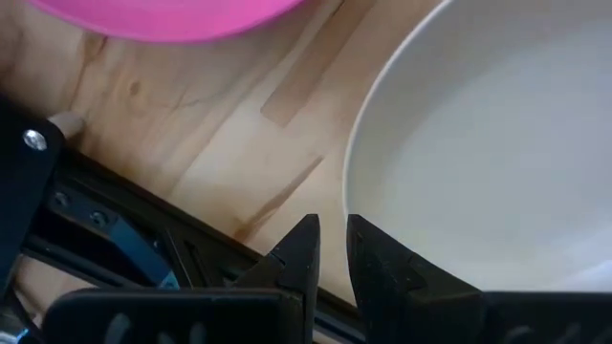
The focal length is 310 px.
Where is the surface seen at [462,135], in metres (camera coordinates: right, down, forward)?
(0.083, -0.022, 0.167)

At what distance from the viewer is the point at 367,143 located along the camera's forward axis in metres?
0.16

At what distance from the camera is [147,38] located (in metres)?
0.12

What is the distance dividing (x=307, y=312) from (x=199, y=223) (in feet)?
0.49

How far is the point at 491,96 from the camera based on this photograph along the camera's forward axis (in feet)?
0.51

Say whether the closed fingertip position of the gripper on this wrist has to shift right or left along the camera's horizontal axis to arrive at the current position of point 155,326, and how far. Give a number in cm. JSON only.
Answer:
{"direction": "left", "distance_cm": 2.8}

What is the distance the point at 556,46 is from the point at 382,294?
0.495 feet

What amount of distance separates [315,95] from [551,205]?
161 millimetres

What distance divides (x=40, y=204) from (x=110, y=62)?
8.7cm

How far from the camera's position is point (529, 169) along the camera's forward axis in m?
0.18

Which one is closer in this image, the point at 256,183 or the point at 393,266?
the point at 393,266

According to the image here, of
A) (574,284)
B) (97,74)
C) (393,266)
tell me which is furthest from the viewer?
(574,284)

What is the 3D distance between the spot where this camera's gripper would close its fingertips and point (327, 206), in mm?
82

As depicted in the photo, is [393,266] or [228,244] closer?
[393,266]

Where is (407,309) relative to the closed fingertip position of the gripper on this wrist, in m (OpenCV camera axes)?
(0.009, 0.007, -0.051)

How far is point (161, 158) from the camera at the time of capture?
0.18 m

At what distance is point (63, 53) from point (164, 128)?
0.06 m

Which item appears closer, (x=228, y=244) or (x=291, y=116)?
(x=291, y=116)

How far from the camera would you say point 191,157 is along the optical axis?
0.18 metres

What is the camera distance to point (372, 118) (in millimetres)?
151

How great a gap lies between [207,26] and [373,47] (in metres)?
0.07

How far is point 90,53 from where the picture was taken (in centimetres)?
14.8

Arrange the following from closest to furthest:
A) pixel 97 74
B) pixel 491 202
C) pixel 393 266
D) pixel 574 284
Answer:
pixel 393 266 < pixel 97 74 < pixel 491 202 < pixel 574 284

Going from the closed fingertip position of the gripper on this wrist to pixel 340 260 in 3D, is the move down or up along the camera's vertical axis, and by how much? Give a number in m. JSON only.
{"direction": "down", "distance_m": 0.040}

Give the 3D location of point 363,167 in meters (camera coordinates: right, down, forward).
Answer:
(0.030, -0.004, 0.167)

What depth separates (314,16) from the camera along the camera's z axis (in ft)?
0.46

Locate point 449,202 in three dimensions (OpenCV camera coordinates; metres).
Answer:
(0.087, 0.017, 0.189)
